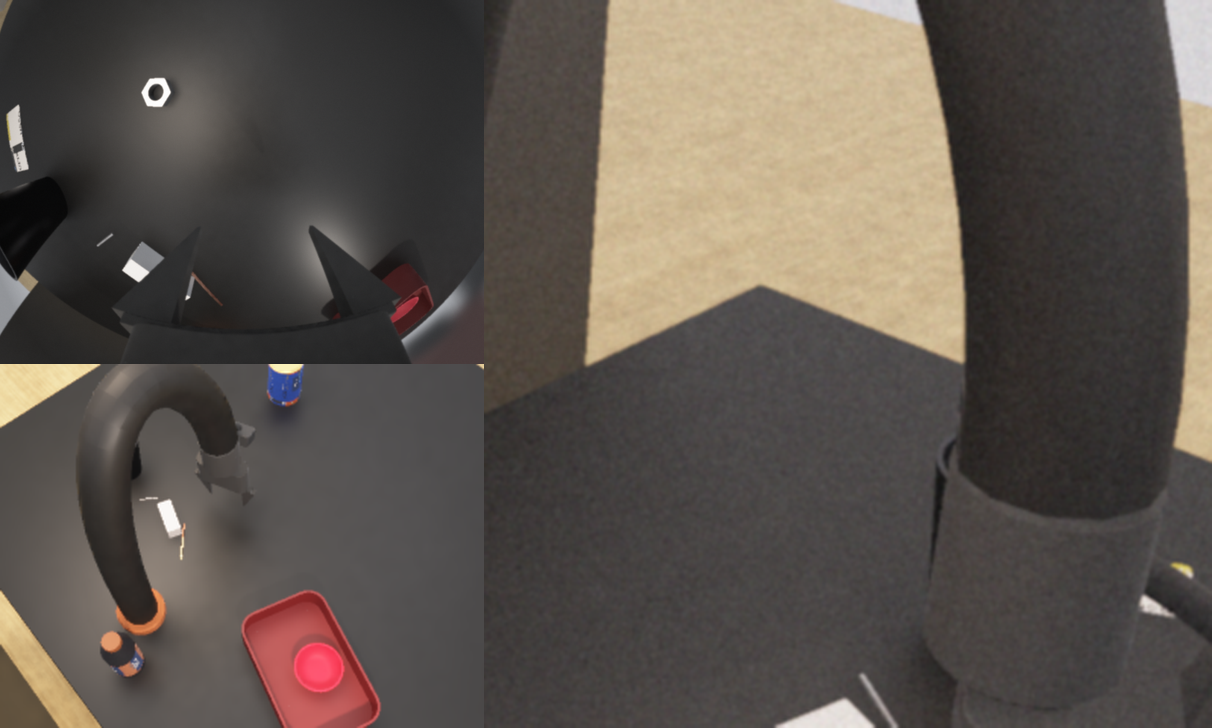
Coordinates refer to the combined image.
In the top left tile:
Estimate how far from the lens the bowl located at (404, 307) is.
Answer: In this image, the depth of the bowl located at (404, 307) is roughly 22.9 centimeters.
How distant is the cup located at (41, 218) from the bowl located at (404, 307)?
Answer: The direct distance between the bowl located at (404, 307) and the cup located at (41, 218) works out to 57.8 centimeters.
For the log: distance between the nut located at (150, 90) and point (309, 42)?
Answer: The vector from the nut located at (150, 90) to point (309, 42) has a length of 12.0 centimeters.
